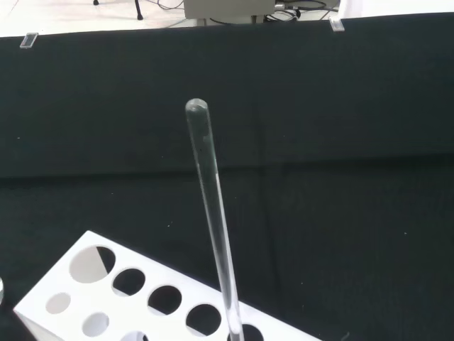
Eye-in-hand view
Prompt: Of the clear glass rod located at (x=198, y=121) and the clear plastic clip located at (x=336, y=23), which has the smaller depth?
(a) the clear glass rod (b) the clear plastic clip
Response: a

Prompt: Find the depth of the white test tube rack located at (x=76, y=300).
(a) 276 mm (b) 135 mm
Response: a

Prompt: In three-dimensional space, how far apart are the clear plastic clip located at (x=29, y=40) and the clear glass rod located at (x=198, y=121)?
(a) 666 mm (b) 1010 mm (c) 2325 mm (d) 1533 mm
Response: a

